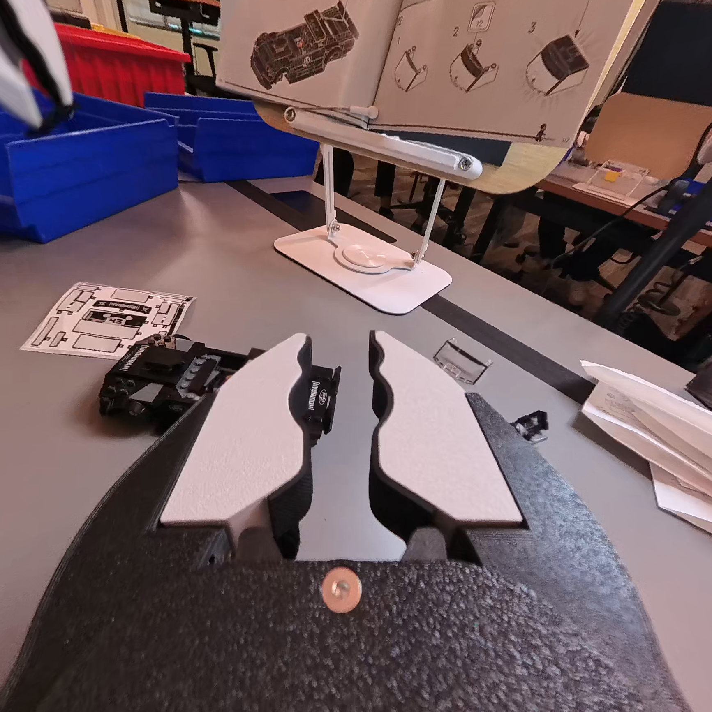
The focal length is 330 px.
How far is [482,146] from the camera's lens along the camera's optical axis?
0.313 metres

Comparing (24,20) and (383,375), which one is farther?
(24,20)

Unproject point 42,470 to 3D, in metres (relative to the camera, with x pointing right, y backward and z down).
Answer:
(-0.188, -0.190, 0.069)

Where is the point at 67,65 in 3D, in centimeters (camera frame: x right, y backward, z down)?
(-52.3, -57.5, -52.4)

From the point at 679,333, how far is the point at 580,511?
8.771 feet

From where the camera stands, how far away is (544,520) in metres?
0.064

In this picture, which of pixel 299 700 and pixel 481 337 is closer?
pixel 299 700

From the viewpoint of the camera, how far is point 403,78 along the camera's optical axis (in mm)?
295

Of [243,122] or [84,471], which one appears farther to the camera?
[243,122]

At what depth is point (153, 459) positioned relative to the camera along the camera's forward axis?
0.238 feet

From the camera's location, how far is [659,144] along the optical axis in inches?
48.28

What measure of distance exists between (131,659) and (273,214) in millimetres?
589

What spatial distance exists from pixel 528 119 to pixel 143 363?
32.9cm

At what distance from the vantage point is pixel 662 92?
1.138 meters

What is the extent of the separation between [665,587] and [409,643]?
0.276 m

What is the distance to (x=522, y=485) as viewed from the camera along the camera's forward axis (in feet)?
0.232

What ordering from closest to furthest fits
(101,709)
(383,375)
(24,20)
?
1. (101,709)
2. (383,375)
3. (24,20)

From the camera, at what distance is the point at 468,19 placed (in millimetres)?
253

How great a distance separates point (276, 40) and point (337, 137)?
0.358ft

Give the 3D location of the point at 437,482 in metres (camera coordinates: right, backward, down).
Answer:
(0.017, -0.070, 0.027)

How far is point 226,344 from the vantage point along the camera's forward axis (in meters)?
0.301

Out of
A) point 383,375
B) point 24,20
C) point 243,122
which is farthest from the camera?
point 243,122

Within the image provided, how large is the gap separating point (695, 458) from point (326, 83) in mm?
462
